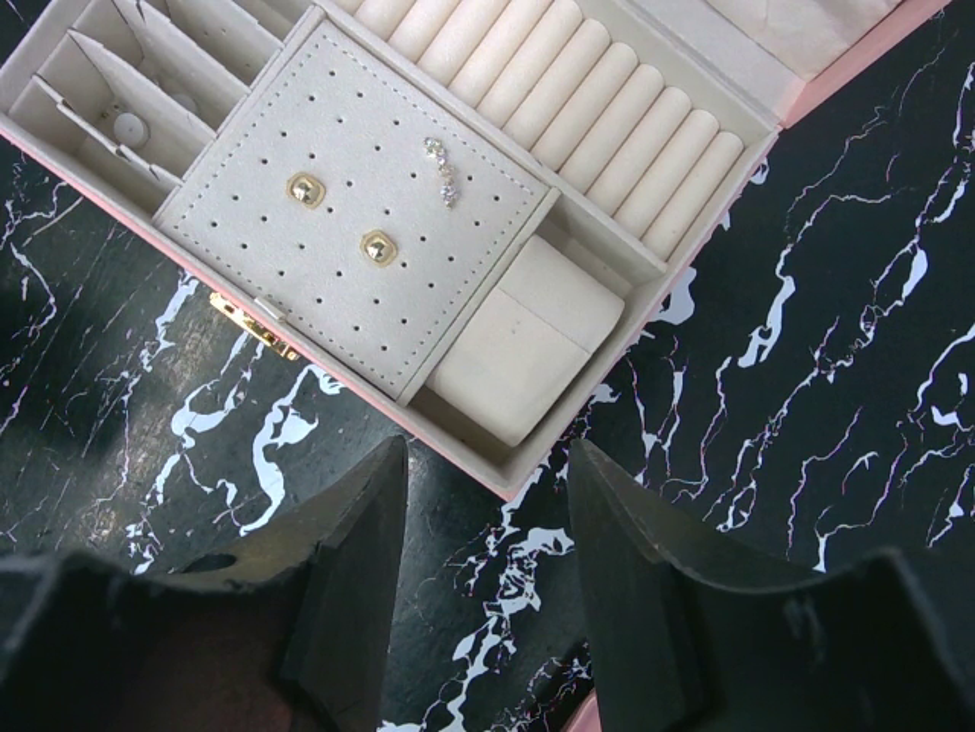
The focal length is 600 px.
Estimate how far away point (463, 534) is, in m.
0.298
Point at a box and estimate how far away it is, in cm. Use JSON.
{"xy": [194, 67], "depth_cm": 21.8}
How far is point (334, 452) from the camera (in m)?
0.292
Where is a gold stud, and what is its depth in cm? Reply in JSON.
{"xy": [377, 244], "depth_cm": 21.3}
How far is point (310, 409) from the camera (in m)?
0.291
